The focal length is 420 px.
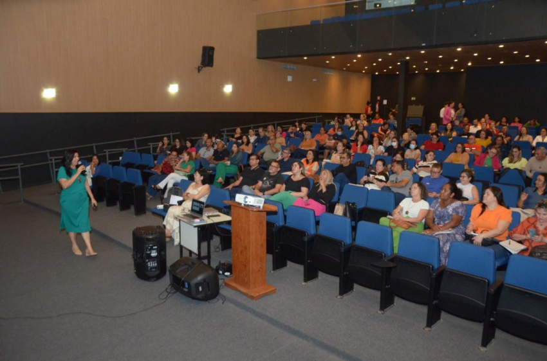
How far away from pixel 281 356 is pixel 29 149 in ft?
31.3

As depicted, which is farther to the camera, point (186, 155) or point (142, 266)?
point (186, 155)

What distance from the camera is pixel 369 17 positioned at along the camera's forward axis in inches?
497

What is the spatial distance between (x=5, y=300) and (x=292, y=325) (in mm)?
3048

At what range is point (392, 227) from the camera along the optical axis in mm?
4781

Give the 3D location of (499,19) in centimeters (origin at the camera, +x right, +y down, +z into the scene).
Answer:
(560, -399, 1045)

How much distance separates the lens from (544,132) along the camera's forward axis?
10.3 m

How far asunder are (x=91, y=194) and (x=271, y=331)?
329 centimetres

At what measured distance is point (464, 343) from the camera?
139 inches

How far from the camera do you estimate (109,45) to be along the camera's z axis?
37.3ft

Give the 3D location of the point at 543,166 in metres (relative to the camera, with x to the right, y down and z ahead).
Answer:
(4.61, -0.25, 7.20)

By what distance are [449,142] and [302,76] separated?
8.41 meters

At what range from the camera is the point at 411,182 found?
664 cm

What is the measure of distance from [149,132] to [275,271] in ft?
29.0

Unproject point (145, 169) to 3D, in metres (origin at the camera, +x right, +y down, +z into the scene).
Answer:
(-2.84, -0.25, 9.39)

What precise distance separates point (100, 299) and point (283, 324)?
6.57ft

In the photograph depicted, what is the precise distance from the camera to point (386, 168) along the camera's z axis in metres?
7.05

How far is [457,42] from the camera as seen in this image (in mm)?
11141

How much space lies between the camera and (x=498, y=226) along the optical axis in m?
4.50

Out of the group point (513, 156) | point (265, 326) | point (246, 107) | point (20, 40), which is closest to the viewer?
point (265, 326)

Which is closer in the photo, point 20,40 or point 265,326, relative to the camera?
point 265,326

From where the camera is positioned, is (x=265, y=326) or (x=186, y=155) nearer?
(x=265, y=326)

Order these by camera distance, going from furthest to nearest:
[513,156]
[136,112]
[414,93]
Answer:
[414,93] > [136,112] > [513,156]
